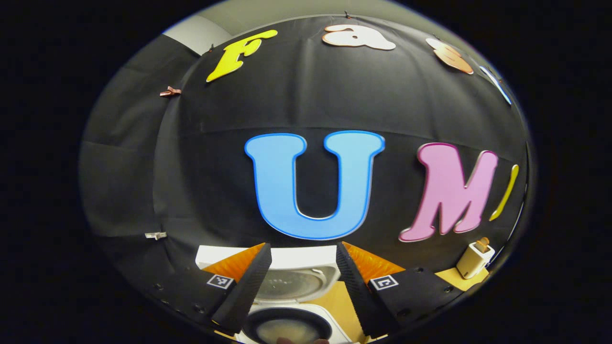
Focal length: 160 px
Is it the case that the surface at (202, 192) is closer to the camera than the surface at (290, 71)? no
How far does the camera sit from the surface at (335, 203), in inches? A rough figure will do. about 14 inches
Length of the straight line joining the surface at (202, 192) and the surface at (237, 260), in inches? A rough figure will do. about 19 inches
